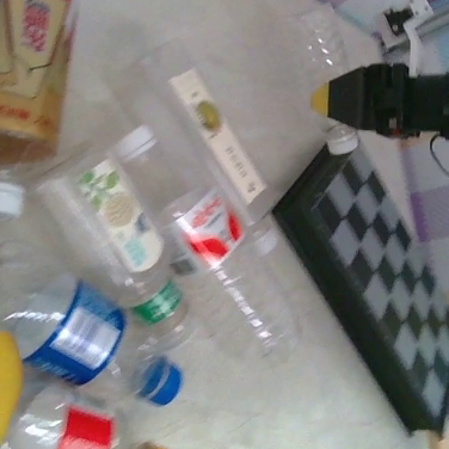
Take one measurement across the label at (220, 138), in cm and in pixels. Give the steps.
True span ~ 12.1 cm
Opposite edges: (180, 74), (256, 196)
Span in the image = sqrt((256 - 180)**2 + (196 - 74)**2) = 144 px
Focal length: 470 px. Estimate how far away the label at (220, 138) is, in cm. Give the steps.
Distance = focal length * true span / span in the image = 470 * 12.1 / 144 = 39.5 cm
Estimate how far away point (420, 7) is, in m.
0.45
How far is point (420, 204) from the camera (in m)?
0.84
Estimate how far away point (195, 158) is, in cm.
37.5
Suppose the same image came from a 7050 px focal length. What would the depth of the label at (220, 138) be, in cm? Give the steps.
Distance = focal length * true span / span in the image = 7050 * 12.1 / 144 = 592.4 cm
